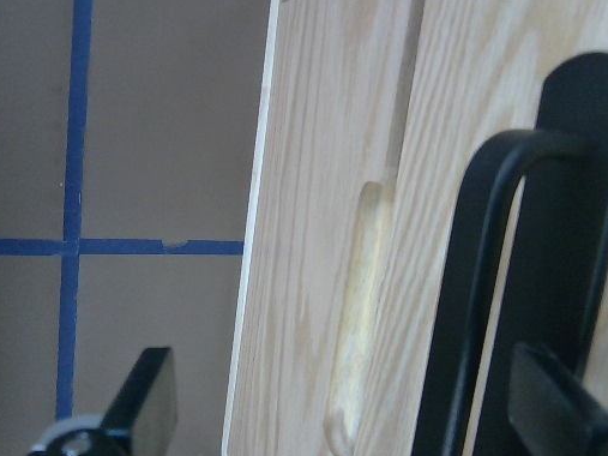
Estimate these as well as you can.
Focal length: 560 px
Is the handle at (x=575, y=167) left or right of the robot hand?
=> right
